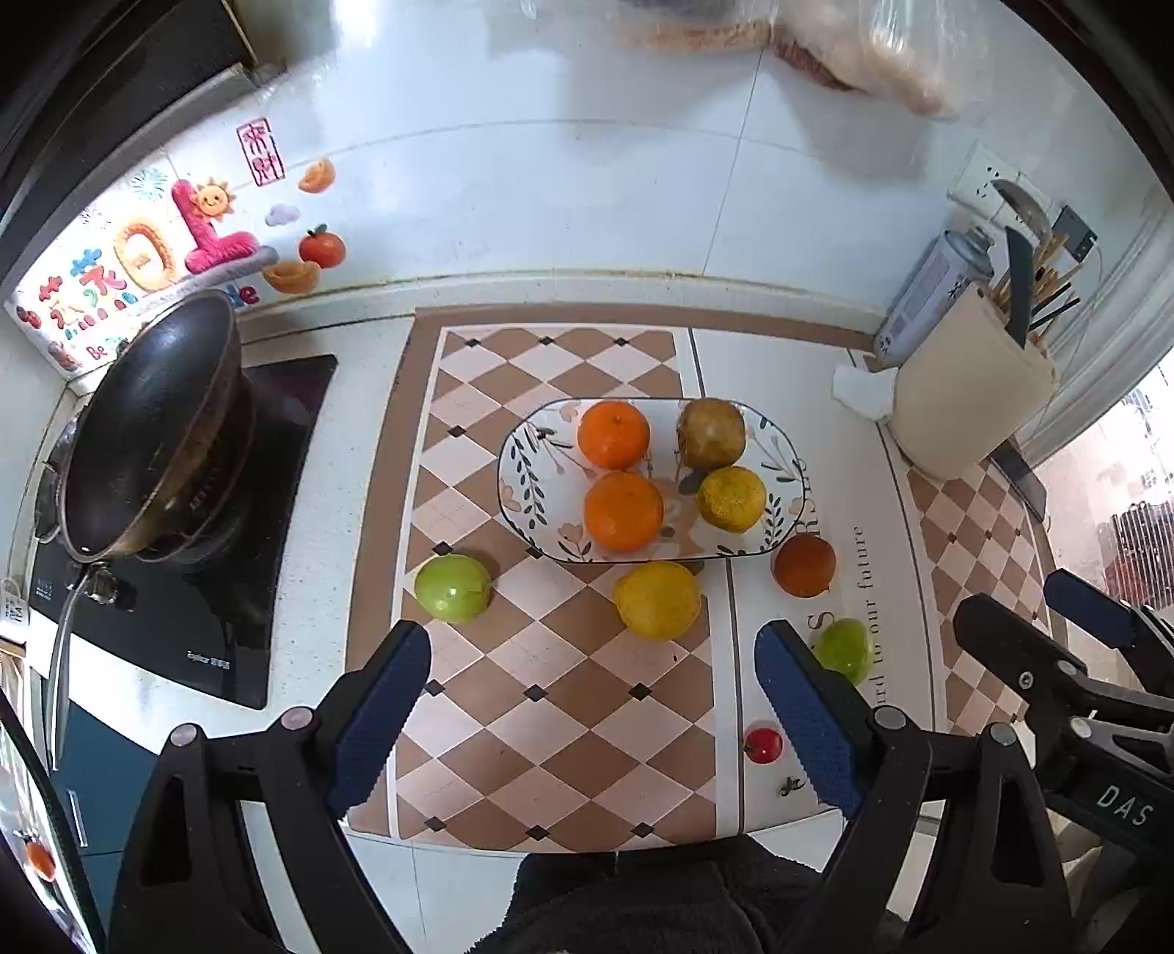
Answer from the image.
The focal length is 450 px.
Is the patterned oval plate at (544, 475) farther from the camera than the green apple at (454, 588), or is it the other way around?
patterned oval plate

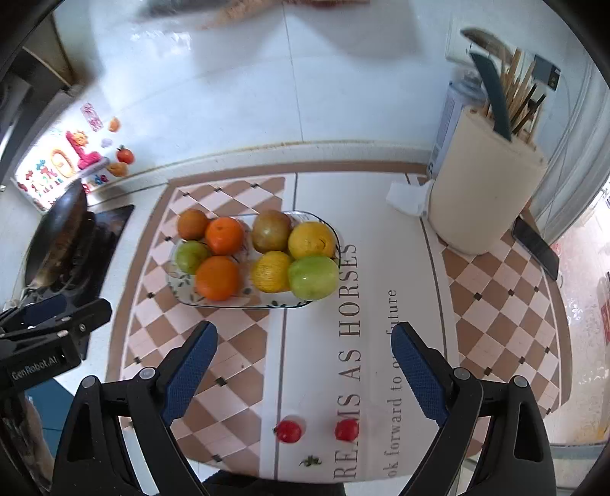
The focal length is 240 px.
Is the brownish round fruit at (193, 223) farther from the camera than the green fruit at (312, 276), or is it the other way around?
brownish round fruit

